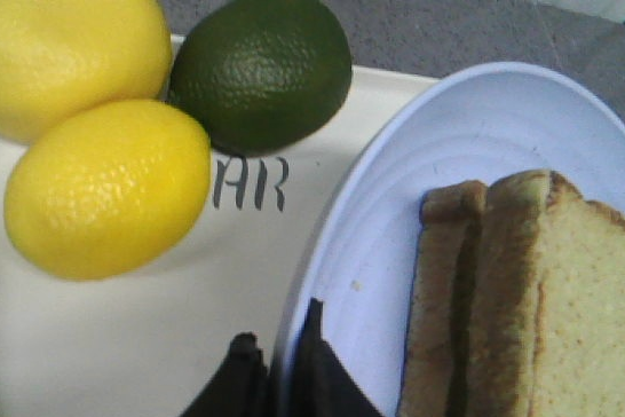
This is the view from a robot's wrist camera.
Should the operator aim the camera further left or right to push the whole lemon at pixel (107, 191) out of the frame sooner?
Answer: right
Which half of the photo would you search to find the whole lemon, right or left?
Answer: left
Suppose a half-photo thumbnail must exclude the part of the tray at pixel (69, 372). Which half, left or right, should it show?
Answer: right
